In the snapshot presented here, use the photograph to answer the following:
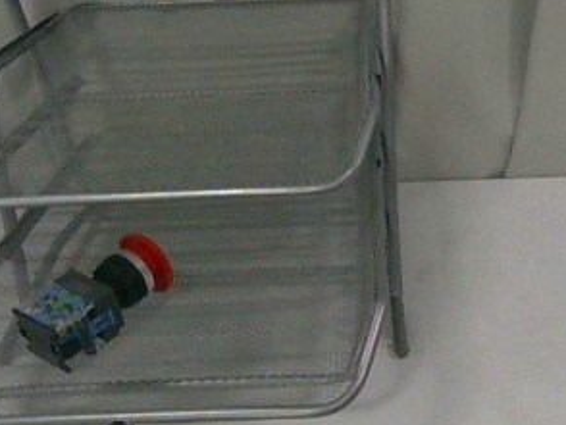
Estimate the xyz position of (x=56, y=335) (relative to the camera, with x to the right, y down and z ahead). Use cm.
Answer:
(-10.9, 6.0, 38.2)

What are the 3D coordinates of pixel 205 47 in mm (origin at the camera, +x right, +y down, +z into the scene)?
(-66, -143, 685)

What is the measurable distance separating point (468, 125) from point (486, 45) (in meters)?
0.080

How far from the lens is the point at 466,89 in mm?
698

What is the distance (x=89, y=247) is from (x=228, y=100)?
0.178 meters

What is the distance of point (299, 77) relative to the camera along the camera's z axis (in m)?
0.693

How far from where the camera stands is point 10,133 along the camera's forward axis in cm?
56.8

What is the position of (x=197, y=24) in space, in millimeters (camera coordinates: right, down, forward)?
(-72, -161, 677)

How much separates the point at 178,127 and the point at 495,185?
0.307m

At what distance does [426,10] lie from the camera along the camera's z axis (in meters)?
0.662

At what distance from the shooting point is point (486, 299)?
1.877 feet

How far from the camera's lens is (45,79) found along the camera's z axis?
0.638 m

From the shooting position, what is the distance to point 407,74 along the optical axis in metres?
0.694

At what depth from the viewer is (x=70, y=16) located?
0.674m

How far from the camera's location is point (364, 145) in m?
0.406
